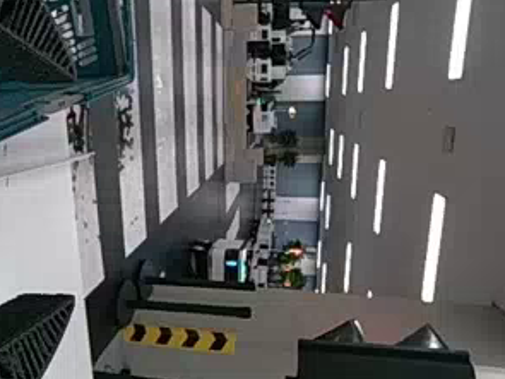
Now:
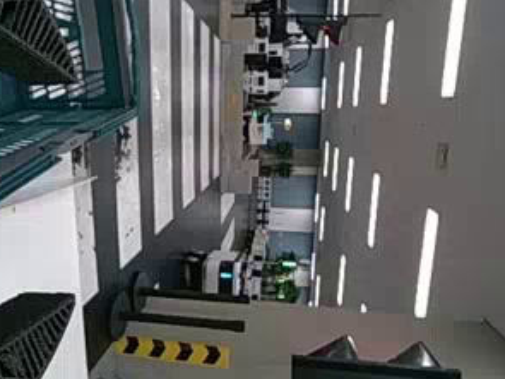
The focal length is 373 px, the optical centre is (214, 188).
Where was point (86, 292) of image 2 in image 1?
[93, 280]
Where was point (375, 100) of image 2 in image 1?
[380, 85]
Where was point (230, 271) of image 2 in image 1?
[235, 259]
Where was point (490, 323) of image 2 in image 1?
[498, 306]
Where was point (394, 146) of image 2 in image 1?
[400, 131]
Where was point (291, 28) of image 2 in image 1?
[295, 14]
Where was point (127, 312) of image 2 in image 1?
[134, 301]
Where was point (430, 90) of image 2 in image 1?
[436, 72]
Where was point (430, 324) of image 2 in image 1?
[437, 309]
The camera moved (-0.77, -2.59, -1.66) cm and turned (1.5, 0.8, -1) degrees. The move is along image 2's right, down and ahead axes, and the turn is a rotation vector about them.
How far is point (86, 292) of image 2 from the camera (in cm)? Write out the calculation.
Match in image 1: (93, 280)
Lens distortion: small
With the camera's turn undone = (93, 280) rotated by (-1.5, -0.8, 1) degrees = (85, 289)
Disparity in y = 289 - 292 = -3 px, too small to triangulate
Estimated depth ≈ 214.0 cm
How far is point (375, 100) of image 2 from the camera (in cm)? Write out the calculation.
Match in image 1: (380, 85)
Lens distortion: small
With the camera's turn undone = (380, 85) rotated by (-1.5, -0.8, 1) degrees = (374, 99)
Disparity in x = 374 - 375 = -1 px, too small to triangulate
Estimated depth ≈ 640.2 cm
